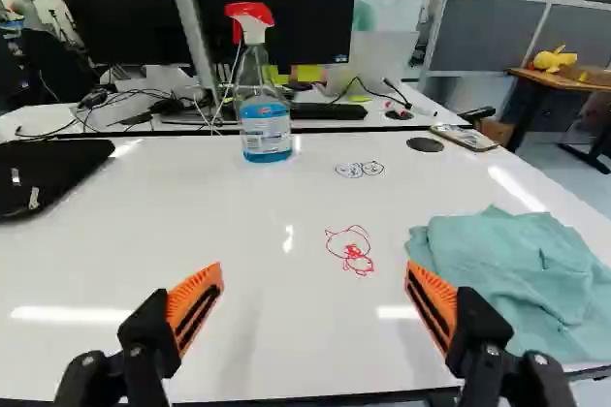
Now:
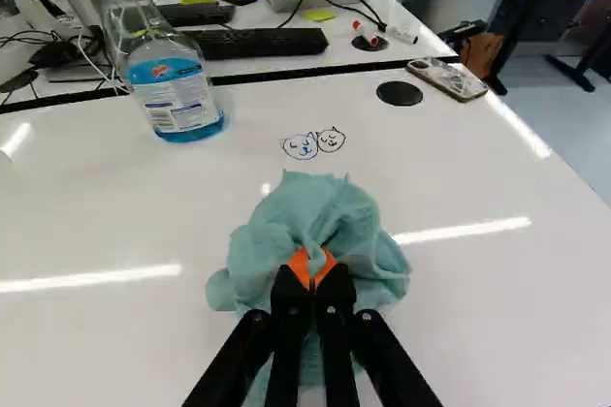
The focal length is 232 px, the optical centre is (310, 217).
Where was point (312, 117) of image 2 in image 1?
[358, 154]
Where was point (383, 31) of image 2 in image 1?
[409, 108]
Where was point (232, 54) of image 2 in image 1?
[296, 116]
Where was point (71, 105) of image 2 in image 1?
[178, 137]
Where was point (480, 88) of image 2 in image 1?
[491, 143]
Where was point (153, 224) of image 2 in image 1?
[240, 205]
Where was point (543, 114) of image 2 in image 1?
hidden
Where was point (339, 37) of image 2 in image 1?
[375, 111]
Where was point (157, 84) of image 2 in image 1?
[259, 119]
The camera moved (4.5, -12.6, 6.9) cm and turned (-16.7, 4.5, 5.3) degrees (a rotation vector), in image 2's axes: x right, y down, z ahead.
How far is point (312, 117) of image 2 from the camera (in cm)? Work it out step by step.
In image 1: (358, 154)
Lens distortion: small
Corrected for the turn = (358, 154) rotated by (16.7, -4.5, -5.3) degrees = (334, 70)
Disparity in y = 70 - 117 = -47 px
Pixels from centre = 70 - 217 = -147 px
Depth = (focal length * move down - pixels from centre * move ahead) / disparity = (232 * (-12.6) - (-147) * 6.9) / (-47) = (-2923.2 - (-1014.3)) / (-47) = -1908.9 / (-47) = 40.6 cm
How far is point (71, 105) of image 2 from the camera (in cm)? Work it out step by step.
In image 1: (178, 137)
Lens distortion: too large to triangulate
Estimated depth ~ 44.0 cm
